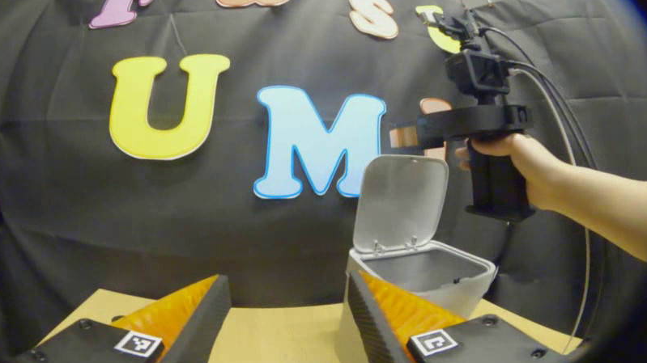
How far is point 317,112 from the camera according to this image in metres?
0.713

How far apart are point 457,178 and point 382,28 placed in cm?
69.9

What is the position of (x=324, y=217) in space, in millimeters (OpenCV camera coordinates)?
(4, 116, 721)

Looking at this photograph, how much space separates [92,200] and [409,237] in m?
0.837

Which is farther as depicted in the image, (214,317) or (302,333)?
(302,333)

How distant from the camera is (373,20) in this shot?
77.7 centimetres

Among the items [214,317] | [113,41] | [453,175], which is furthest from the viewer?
[453,175]

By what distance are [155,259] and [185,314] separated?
0.662m

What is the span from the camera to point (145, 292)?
580mm

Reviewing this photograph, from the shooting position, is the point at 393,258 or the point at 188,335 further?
the point at 393,258

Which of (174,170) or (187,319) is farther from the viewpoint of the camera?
(174,170)

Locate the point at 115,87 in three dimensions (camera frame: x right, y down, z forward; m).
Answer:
(-0.591, -0.307, 0.521)

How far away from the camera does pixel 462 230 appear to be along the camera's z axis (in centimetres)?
95.5

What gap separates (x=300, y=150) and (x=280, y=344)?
58.0 cm

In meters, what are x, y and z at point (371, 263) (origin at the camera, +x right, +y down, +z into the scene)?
(0.099, 0.184, 0.490)

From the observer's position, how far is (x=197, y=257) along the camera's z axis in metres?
0.622

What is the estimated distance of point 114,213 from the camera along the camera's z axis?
0.541 m

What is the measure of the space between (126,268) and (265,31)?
0.924 meters

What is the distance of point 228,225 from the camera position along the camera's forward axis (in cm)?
64.2

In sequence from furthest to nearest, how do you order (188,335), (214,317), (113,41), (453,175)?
(453,175) → (113,41) → (214,317) → (188,335)

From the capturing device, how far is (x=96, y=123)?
50.9 cm

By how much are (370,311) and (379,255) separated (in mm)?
416

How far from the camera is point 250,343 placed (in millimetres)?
504
